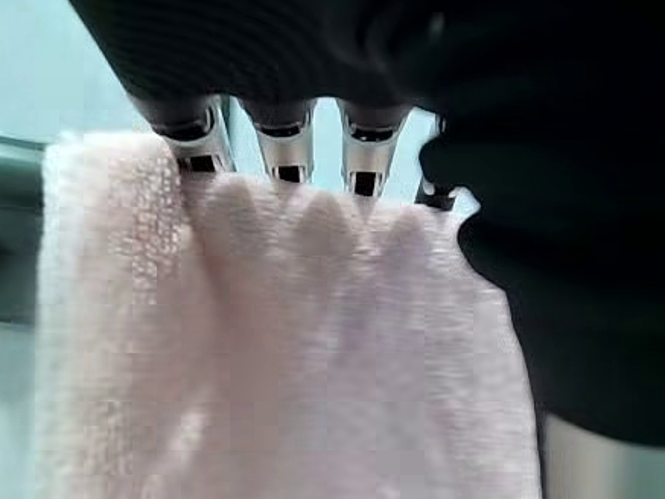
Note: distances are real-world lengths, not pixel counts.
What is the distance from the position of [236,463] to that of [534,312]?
13.1 centimetres

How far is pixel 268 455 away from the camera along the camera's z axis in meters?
0.158

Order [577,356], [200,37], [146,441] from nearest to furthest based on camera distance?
[577,356]
[200,37]
[146,441]

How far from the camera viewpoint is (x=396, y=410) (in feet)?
0.539

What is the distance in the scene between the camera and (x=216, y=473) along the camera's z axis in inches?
6.05

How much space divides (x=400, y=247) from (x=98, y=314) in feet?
0.293

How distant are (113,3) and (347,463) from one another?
0.145 m

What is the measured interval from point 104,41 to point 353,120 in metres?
0.058

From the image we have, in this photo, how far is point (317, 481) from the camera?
15.7cm

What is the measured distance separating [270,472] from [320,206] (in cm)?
9.4

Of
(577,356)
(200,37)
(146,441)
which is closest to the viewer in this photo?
(577,356)

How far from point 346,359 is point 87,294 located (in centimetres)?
8.3

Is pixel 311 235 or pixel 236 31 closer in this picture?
pixel 236 31

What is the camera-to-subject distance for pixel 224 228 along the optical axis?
0.137m

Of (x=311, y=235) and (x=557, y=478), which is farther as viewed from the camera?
(x=311, y=235)

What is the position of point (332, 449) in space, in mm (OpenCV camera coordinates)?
(0, 71, 161)

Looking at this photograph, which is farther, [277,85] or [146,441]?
[146,441]

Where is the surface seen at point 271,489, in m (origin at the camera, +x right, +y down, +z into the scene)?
(-0.021, 0.084, 0.156)

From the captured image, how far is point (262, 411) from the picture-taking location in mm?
160

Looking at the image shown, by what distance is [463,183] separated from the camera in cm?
6.4

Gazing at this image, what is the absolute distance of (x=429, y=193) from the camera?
0.492ft

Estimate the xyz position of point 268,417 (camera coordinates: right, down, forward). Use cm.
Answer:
(-2.3, 5.9, 16.0)

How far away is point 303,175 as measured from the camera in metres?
0.143
